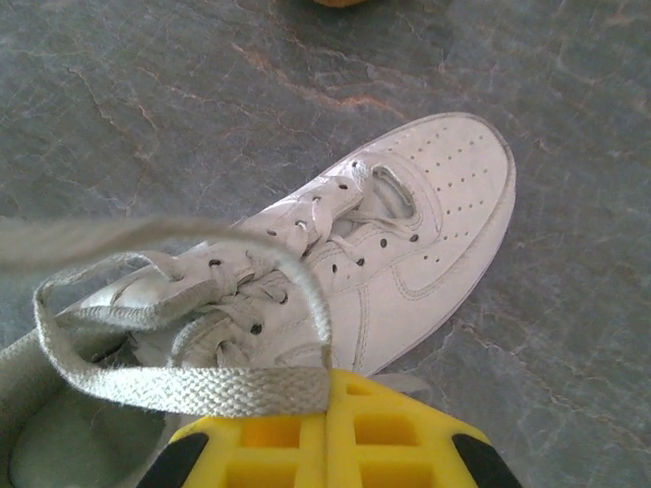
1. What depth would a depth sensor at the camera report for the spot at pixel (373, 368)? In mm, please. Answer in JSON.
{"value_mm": 181}
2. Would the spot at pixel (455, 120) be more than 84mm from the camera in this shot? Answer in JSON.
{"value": true}
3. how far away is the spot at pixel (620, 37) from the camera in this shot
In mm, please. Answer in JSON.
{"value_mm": 277}
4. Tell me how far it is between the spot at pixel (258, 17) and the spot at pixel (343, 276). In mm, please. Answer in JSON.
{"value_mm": 230}
